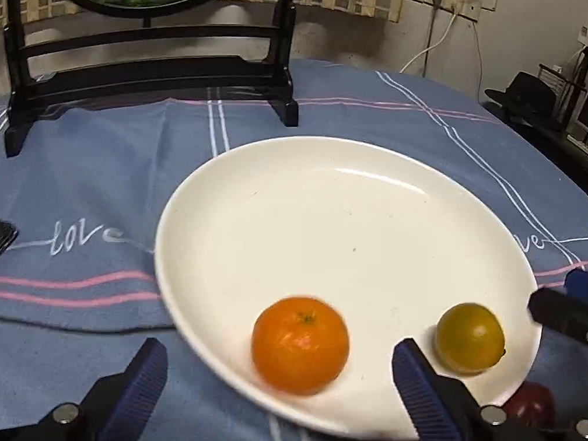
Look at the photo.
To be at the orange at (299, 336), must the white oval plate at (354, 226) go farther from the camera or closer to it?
closer

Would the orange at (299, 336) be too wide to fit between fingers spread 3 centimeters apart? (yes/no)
Yes

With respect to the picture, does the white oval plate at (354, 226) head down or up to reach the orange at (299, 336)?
down

